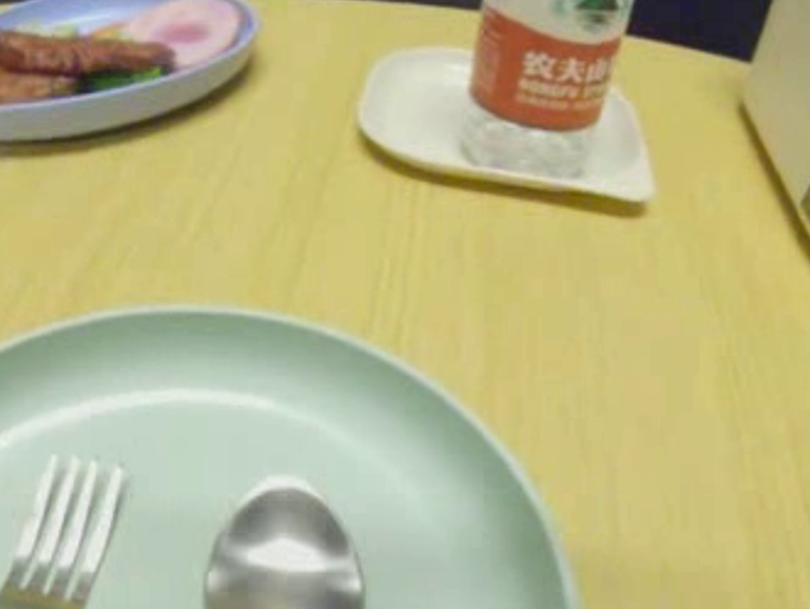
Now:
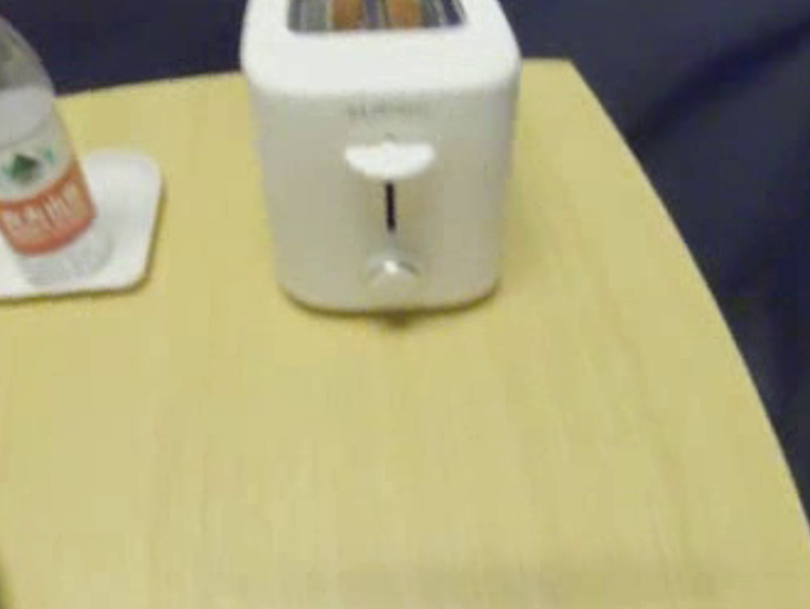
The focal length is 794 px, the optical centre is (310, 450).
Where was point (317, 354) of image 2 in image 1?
out of view
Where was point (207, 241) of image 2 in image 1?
[704, 184]
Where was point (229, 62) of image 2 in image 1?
hidden
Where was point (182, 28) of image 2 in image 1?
out of view
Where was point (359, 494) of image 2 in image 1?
out of view
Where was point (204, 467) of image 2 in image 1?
[804, 446]
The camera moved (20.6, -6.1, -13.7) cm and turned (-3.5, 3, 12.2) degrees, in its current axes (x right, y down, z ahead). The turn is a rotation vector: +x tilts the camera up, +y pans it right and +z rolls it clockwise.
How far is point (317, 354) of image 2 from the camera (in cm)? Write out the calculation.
Match in image 1: out of view, so can't triangulate
Estimated depth ≈ 41.9 cm
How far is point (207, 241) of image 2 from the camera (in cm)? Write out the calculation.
Match in image 1: (704, 184)
Lens distortion: too large to triangulate
Estimated depth ≈ 47.8 cm
